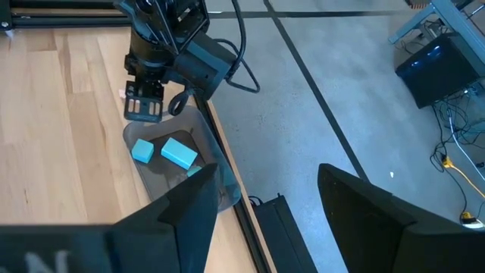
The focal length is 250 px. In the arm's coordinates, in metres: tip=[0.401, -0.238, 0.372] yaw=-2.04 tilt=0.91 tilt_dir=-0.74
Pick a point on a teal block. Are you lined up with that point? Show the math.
Teal block: at (144, 148)
Going straight down, the gripper lands at: (175, 247)
Gap right in the picture ≈ -0.082 m
Gap up in the picture ≈ 0.161 m
Picture right, in the arm's axes = (cos(yaw), sin(yaw)) = (cos(-2.04), sin(-2.04)) = (-0.452, -0.892)
Picture up, in the arm's axes = (-sin(yaw), cos(yaw)) = (0.892, -0.452)
Move = gap right × picture right + gap up × picture up = -0.082 × (-0.452, -0.892) + 0.161 × (0.892, -0.452) = (0.181, 0.000) m
Goal = tip + move = (0.401, -0.238) + (0.181, 0.000) = (0.582, -0.238) m
Distance to move = √(0.181² + 0.000²) = 0.181 m
Lined up (within 0.02 m)? 0.181 ≥ 0.02, so no
